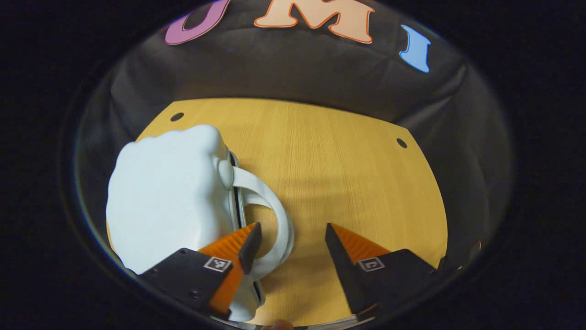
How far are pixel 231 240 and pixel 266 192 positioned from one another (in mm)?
99

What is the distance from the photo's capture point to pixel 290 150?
352 millimetres

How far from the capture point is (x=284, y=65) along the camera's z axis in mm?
336

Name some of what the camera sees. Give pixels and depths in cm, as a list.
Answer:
- single wooden table (348, 174): 33.1 cm

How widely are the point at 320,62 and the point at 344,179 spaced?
1.264ft

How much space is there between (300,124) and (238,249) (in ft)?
1.30

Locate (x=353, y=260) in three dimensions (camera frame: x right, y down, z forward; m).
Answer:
(0.042, 0.073, 0.075)

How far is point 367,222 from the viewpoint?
25.6 cm

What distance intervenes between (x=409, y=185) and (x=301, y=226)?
35.1 cm

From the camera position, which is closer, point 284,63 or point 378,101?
point 284,63

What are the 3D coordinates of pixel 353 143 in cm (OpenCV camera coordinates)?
(18.6, -8.2, 40.9)

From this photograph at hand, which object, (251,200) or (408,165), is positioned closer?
(251,200)

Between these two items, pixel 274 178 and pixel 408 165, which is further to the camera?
pixel 408 165

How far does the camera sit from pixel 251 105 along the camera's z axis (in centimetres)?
45.3

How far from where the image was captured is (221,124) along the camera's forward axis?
1.248 ft

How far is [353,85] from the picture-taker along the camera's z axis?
392 mm

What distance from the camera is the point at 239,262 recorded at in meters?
0.08

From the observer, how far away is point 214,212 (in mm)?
134
